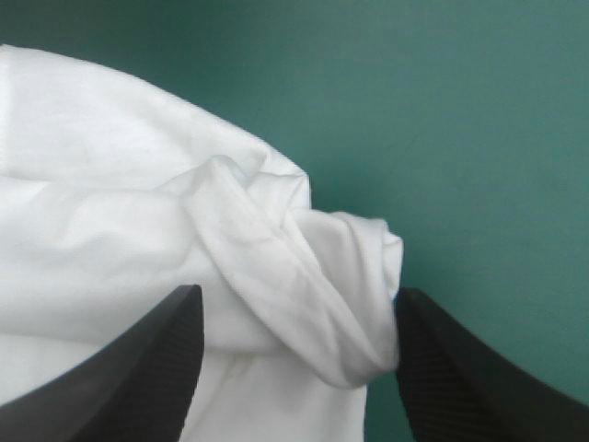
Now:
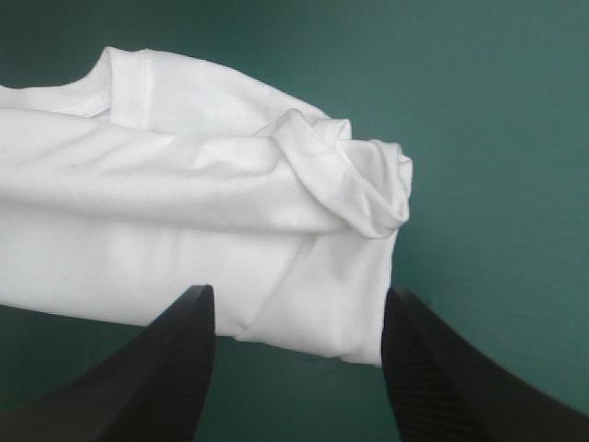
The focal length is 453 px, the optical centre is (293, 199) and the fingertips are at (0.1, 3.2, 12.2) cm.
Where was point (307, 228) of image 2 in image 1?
[239, 348]
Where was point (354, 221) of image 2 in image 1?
[312, 357]
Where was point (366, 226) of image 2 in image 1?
[330, 368]
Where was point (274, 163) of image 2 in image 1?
[186, 250]
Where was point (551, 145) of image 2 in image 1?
out of view
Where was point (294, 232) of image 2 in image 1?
[219, 350]
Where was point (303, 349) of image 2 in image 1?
out of view
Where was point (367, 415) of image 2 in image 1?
out of view
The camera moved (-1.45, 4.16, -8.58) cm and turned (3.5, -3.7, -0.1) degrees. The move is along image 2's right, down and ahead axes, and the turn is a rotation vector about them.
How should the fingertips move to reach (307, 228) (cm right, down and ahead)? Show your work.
In image 1: (239, 348)
Lens distortion: small
Corrected for the turn = (239, 348) rotated by (-3.5, 3.7, 0.1) degrees = (267, 378)
Parallax in y = 378 - 228 = 150 px
Pixels from centre = 378 - 199 = 179 px
Depth = (focal length * move down - pixels from centre * move ahead) / parallax = (453 * 4.16 - 179 * (-8.58)) / 150 = (1884.48 - (-1535.82)) / 150 = 3420.3 / 150 = 22.8 cm
Right of the camera = (x - centre x) * depth / focal length = (307 - 293) * 22.8 / 453 = 0.7 cm
Down from the camera = (y - centre y) * depth / focal length = (228 - 199) * 22.8 / 453 = 1.5 cm
From the fingertips = (right, down, depth) - fingertips = (0.7, 1.5, 22.8) - (0.1, 3.2, 12.2) = (0.6, -1.7, 10.6) cm
Would closing now pinch that exact spot? no
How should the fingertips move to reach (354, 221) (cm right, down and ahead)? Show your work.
In image 1: (312, 357)
Lens distortion: small
Corrected for the turn = (312, 357) rotated by (-3.5, 3.7, 0.1) degrees = (342, 390)
Parallax in y = 390 - 221 = 169 px
Pixels from centre = 390 - 199 = 191 px
Depth = (focal length * move down - pixels from centre * move ahead) / parallax = (453 * 4.16 - 191 * (-8.58)) / 169 = (1884.48 - (-1638.78)) / 169 = 3523.26 / 169 = 20.8 cm
Right of the camera = (x - centre x) * depth / focal length = (354 - 293) * 20.8 / 453 = 2.8 cm
Down from the camera = (y - centre y) * depth / focal length = (221 - 199) * 20.8 / 453 = 1.0 cm
From the fingertips = (right, down, depth) - fingertips = (2.8, 1.0, 20.8) - (0.1, 3.2, 12.2) = (2.7, -2.2, 8.6) cm
Would closing now pinch that exact spot? no
